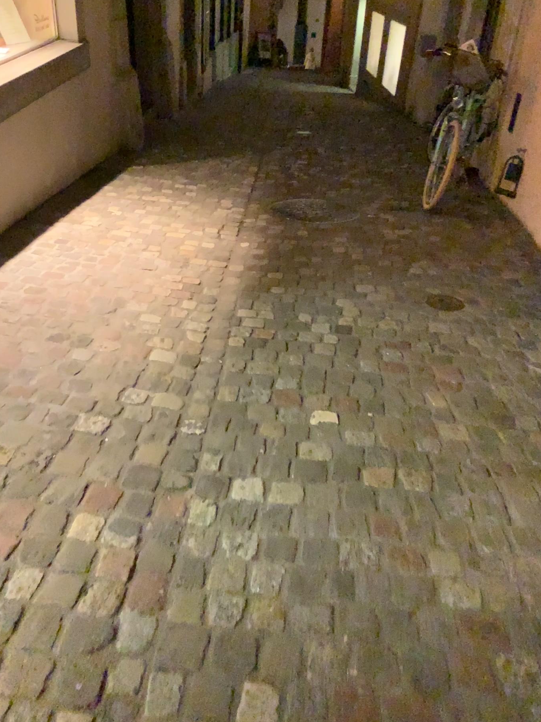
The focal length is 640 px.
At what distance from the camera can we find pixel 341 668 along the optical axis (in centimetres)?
138

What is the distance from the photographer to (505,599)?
1551mm

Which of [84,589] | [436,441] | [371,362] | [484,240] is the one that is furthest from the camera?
[484,240]

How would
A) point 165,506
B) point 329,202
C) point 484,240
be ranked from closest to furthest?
point 165,506
point 484,240
point 329,202

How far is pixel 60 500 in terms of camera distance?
1.75 metres

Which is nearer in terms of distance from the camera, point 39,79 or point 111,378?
point 111,378

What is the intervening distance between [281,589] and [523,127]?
411cm

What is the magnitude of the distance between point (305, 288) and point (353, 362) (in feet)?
2.57

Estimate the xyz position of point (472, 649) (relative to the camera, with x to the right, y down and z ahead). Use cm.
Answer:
(45, 64, 143)

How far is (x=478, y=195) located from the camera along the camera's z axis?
4.87 m

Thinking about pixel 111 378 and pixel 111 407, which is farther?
pixel 111 378

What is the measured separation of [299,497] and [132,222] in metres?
2.57

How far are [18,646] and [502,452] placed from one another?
1.52 meters

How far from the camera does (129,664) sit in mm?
1359

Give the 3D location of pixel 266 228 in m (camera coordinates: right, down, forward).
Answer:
(-0.02, -0.85, 4.08)

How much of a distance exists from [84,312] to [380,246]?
1.91 meters

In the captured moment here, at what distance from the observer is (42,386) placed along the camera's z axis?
2213 millimetres

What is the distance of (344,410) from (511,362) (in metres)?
0.84

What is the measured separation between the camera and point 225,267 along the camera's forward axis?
342 centimetres

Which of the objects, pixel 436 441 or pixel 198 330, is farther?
pixel 198 330

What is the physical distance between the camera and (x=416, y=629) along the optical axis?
1.47m

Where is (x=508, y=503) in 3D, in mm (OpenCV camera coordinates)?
(696, 416, 1870)

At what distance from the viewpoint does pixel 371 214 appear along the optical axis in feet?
14.7
